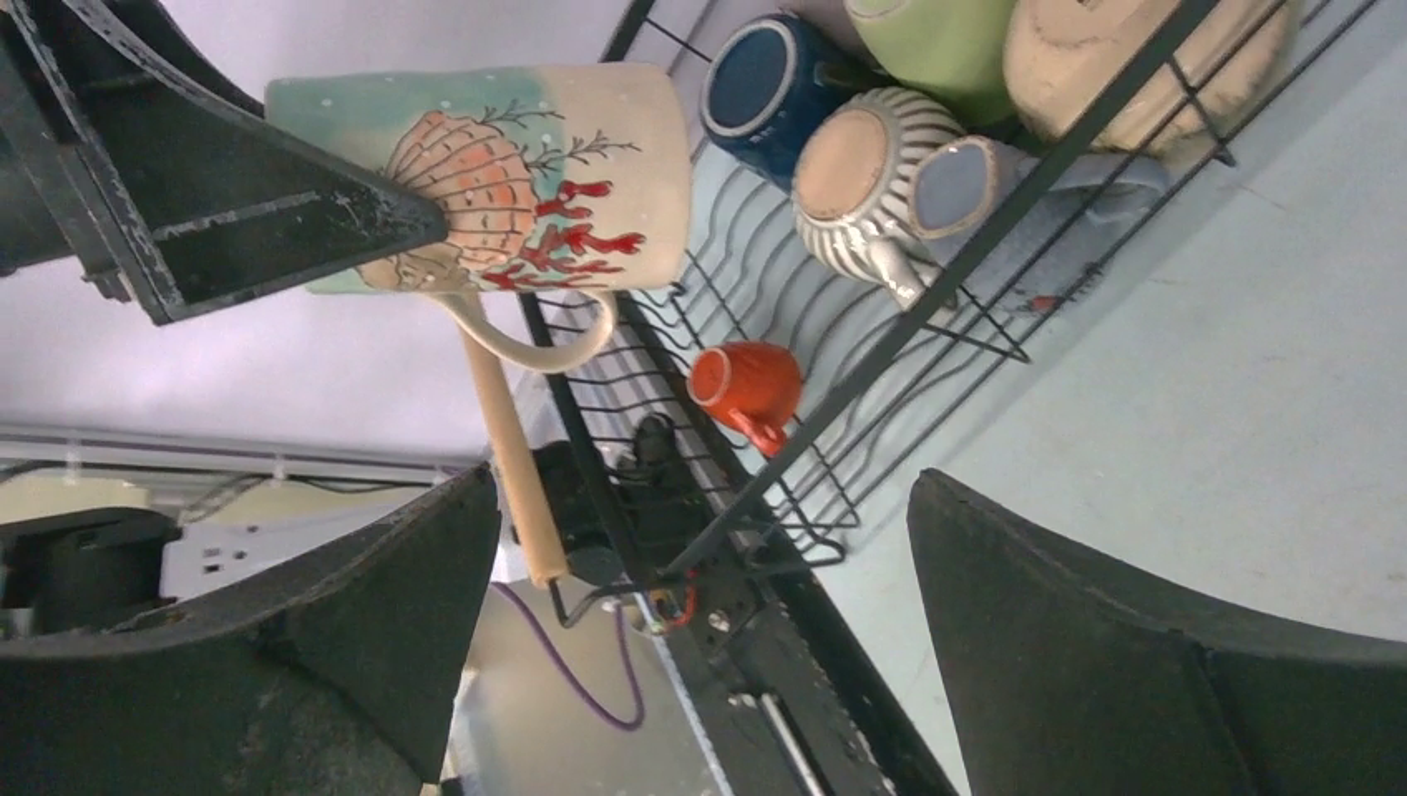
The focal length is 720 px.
Input: Check this for me: is the orange cup narrower than 0.092 meters? Return JSON.
Output: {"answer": true}
Input: When the mug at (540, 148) is moved over to the orange cup, does it end up farther from the camera or closer to it? Return JSON.
Output: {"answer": "farther"}
Input: With the orange cup as the fixed target, is the mug moved down or up in the image? Return JSON.
Output: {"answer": "down"}
